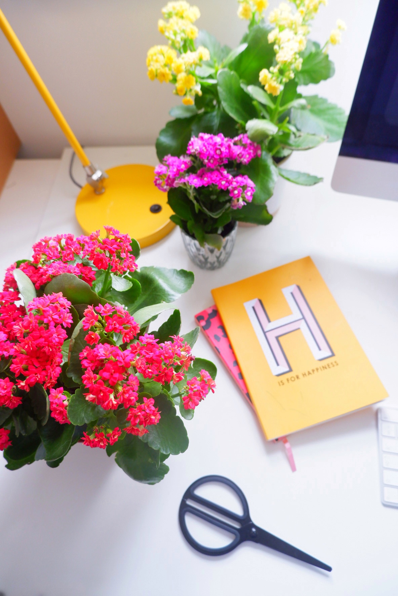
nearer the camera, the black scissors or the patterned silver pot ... The black scissors.
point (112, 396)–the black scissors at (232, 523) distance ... 0.24m.
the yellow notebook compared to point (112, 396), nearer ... Point (112, 396).
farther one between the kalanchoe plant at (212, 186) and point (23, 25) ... Point (23, 25).
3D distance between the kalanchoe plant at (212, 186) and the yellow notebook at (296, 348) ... 0.22m.
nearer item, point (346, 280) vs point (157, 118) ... Point (346, 280).
